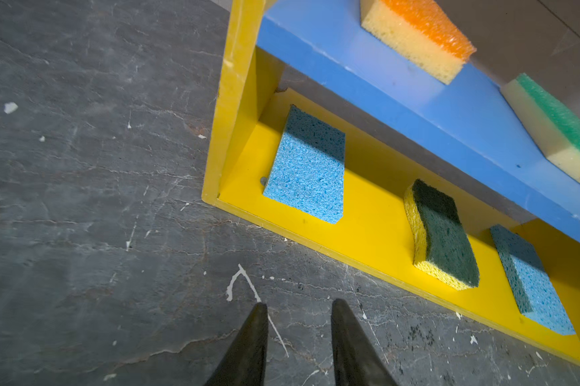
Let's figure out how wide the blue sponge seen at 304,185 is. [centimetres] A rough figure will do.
approximately 7 cm
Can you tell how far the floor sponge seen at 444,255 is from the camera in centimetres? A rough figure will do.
approximately 23 cm
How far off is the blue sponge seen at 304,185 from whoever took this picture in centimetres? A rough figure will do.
approximately 21 cm
